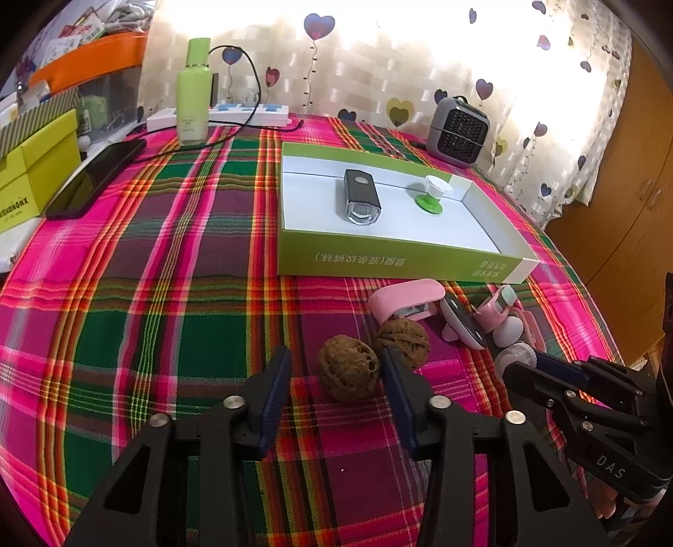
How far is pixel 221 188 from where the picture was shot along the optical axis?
0.213 m

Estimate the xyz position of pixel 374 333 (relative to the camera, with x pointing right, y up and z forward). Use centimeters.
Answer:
(2.2, -3.5, 14.7)

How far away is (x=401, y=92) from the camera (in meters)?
0.489

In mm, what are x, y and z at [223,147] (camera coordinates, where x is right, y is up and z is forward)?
(-143, 161, 280)

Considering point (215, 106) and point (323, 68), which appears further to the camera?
point (323, 68)

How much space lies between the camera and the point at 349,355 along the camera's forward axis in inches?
4.20

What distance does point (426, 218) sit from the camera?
253 mm

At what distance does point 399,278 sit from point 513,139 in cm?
74.5

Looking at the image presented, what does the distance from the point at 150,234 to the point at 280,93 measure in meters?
0.453

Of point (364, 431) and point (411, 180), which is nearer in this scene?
point (364, 431)

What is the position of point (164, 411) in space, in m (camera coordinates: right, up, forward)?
(-0.081, -0.063, 0.089)

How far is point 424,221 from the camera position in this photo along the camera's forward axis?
0.248 meters

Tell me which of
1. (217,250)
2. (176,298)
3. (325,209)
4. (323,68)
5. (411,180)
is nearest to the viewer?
(176,298)

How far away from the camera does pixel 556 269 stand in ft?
0.919

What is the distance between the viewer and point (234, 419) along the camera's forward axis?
0.067 m

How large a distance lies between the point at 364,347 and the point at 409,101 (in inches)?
24.20

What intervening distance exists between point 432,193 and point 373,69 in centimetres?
41.3

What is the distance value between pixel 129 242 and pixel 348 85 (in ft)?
1.725

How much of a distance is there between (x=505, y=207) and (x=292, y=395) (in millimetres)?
448

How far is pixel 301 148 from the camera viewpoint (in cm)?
23.4

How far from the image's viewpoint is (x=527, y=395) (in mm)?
109

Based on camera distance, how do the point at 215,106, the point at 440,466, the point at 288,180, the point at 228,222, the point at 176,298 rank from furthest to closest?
the point at 215,106 > the point at 288,180 > the point at 228,222 > the point at 176,298 > the point at 440,466

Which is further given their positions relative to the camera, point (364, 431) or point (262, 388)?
point (364, 431)
